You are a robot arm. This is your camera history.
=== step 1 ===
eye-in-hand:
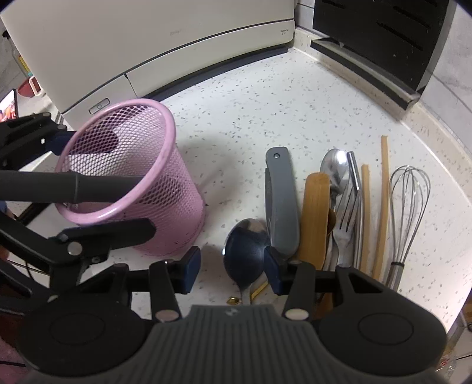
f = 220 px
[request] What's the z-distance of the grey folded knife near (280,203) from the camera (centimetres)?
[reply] 17.4cm
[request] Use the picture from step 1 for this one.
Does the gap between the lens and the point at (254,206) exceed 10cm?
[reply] Yes
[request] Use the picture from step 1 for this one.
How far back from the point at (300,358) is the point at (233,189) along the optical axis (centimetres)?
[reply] 16.0cm
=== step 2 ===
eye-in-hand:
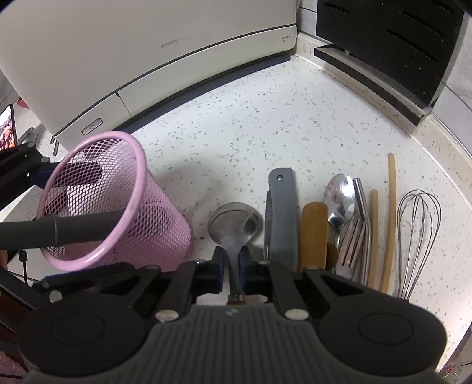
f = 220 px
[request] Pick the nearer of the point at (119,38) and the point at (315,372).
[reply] The point at (315,372)
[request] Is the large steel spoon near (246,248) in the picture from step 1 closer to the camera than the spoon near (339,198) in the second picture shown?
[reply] Yes
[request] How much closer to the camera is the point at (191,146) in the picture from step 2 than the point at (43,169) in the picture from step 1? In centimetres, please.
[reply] 4.2cm
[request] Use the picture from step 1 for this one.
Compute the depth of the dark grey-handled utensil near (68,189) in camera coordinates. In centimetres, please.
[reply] 8.7cm
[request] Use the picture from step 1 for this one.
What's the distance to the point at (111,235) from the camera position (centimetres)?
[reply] 8.9cm
